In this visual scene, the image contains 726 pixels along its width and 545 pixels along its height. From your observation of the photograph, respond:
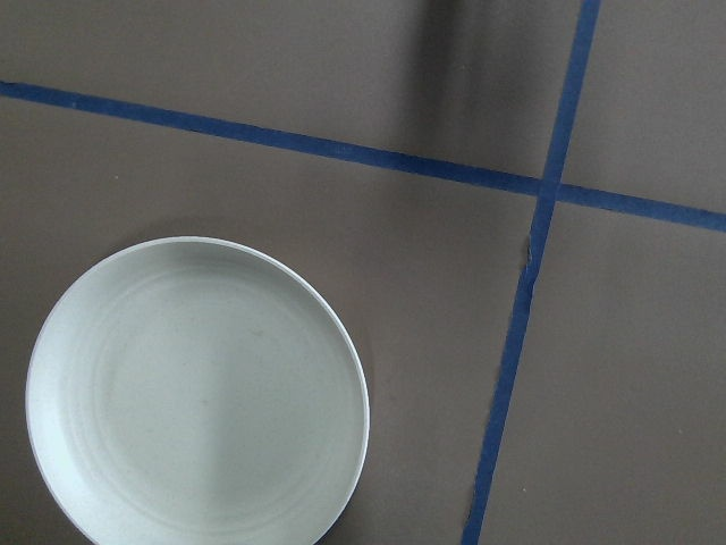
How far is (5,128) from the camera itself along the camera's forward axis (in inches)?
12.79

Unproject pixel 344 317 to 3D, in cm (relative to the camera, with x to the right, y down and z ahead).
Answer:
(-1.2, 2.8, 31.9)

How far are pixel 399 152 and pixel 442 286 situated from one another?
0.271ft

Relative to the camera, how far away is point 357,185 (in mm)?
310

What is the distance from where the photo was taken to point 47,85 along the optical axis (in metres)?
0.320

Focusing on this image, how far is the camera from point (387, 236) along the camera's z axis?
0.311 m

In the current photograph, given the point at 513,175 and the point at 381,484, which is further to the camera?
the point at 381,484

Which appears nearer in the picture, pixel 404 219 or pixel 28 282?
pixel 404 219

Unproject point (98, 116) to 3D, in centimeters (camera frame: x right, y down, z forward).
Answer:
(-16.2, -9.4, 31.9)

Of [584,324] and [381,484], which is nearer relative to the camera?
[584,324]

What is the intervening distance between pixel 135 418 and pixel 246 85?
214 mm

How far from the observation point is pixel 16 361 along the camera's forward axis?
0.342 meters

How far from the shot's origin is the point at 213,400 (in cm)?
32.4

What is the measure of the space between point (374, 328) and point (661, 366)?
0.550 ft

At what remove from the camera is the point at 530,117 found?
0.978 ft

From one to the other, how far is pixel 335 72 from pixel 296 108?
0.100 feet

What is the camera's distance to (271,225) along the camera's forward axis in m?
0.318

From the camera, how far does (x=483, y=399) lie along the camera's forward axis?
31.4 centimetres

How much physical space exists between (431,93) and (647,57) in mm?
120

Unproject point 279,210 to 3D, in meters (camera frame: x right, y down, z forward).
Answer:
(-0.051, -0.036, 0.316)

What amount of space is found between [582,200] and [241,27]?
22.2cm
